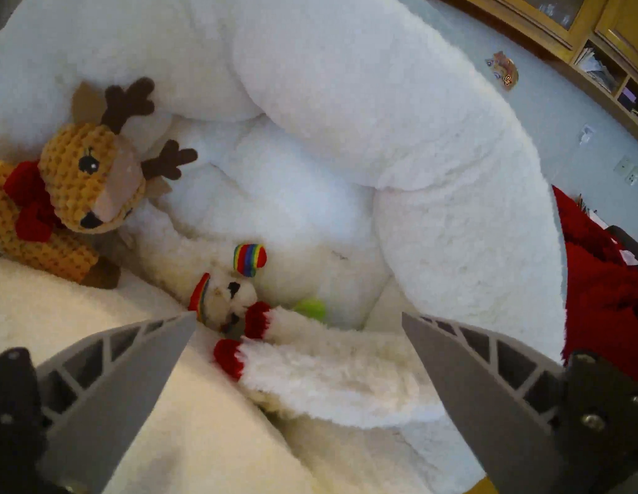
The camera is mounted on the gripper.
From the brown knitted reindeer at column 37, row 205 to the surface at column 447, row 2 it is one hundred seventy-four centimetres.
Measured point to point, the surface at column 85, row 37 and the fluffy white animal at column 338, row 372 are twenty-six centimetres apart.
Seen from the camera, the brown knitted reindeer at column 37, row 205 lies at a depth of fifteen centimetres.
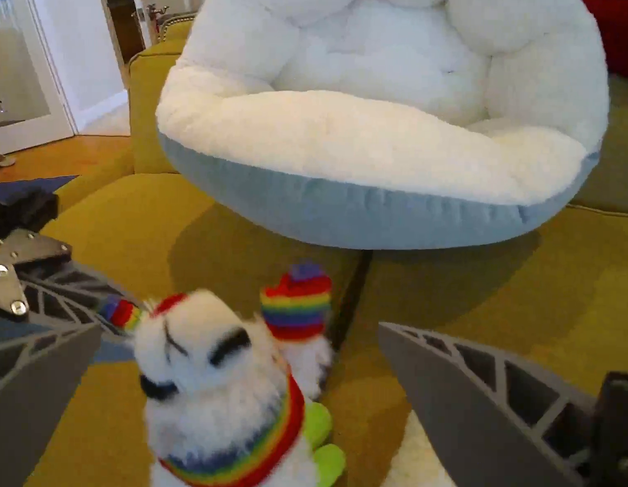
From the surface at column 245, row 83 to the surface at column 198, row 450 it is forty-seven centimetres.
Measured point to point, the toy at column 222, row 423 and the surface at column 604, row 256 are fifty centimetres apart.
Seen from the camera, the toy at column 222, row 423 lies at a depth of twelve centimetres.
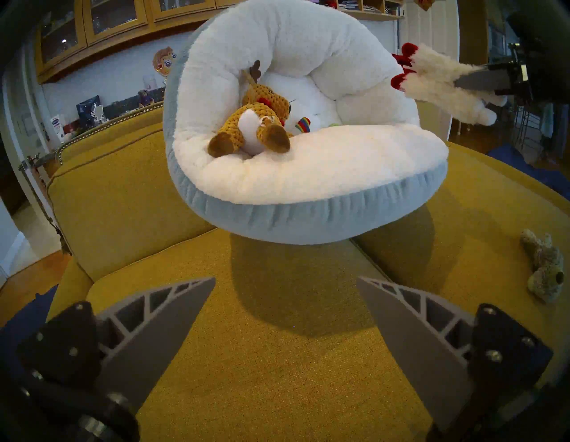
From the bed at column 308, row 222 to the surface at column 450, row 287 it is twenty-five centimetres.
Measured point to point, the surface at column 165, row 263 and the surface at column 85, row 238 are twenty-five centimetres apart.
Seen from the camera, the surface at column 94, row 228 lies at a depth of forty-five centimetres.
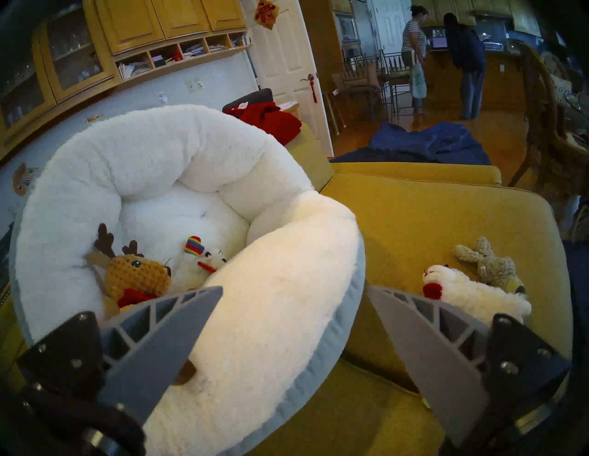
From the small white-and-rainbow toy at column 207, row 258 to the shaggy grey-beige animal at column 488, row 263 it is forty-six centimetres.
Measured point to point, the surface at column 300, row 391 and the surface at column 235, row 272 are fourteen centimetres apart.
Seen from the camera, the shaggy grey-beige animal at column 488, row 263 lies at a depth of thirty-two centimetres.
